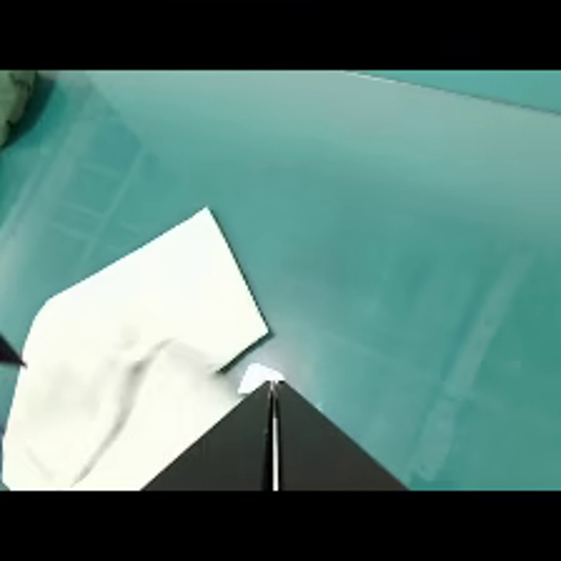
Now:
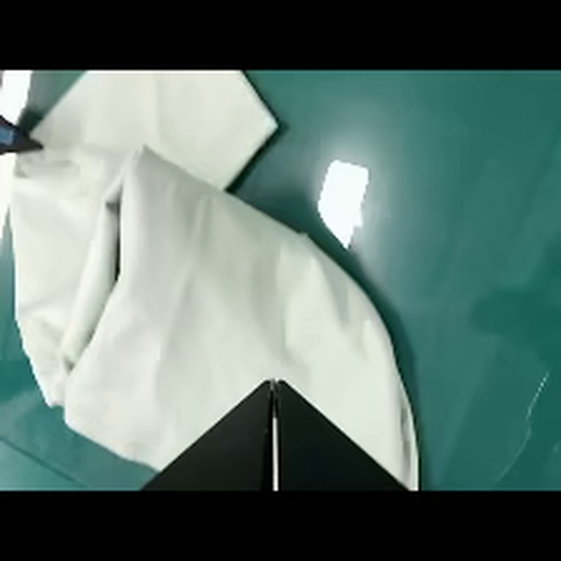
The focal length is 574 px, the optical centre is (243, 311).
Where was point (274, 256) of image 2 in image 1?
hidden
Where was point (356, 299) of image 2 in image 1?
hidden
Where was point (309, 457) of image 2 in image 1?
on the gripper
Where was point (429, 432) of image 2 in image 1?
out of view
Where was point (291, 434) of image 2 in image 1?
on the gripper
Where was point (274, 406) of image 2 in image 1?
on the gripper
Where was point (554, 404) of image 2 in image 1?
out of view
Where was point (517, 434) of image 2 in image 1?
out of view
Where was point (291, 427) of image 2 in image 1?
on the gripper
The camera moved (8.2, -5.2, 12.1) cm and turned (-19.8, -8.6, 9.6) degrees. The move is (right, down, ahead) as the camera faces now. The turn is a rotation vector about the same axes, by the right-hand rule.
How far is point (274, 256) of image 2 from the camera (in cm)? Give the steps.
Match in image 1: hidden, so can't triangulate
Depth by eye: about 41.0 cm
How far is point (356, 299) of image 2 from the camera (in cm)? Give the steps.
Match in image 1: hidden, so can't triangulate
Depth by eye: about 41.3 cm
